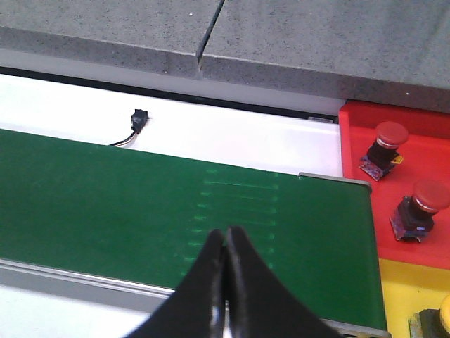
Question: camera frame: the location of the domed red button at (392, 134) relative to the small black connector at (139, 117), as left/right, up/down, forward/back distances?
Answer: 33 centimetres to the right, 3 centimetres down and 10 centimetres back

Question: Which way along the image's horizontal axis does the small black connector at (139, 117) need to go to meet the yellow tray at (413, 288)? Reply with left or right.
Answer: Right

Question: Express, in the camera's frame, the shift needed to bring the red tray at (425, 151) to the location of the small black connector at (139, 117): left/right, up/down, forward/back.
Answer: 42 centimetres to the left, 5 centimetres up and 1 centimetre forward

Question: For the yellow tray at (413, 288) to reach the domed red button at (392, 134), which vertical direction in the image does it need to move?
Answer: Up

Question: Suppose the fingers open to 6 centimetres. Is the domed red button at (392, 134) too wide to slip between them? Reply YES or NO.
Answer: NO

